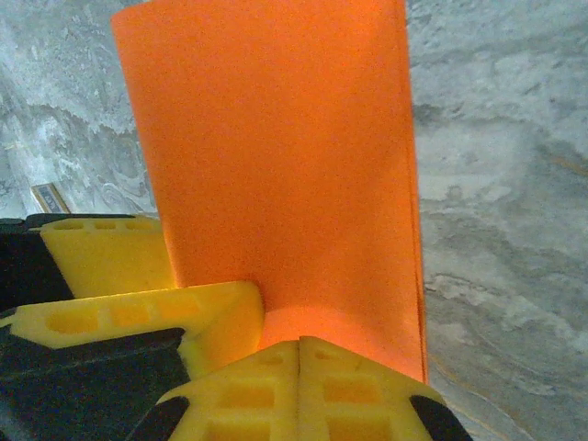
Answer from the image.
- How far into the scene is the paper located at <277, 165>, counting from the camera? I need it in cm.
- 9.1 centimeters
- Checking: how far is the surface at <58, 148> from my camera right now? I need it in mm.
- 290 millimeters
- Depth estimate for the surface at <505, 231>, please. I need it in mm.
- 66 millimeters
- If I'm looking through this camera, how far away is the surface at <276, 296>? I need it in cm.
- 10.9 centimeters
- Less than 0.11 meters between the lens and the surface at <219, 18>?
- yes
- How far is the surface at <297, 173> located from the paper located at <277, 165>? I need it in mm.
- 5 millimeters
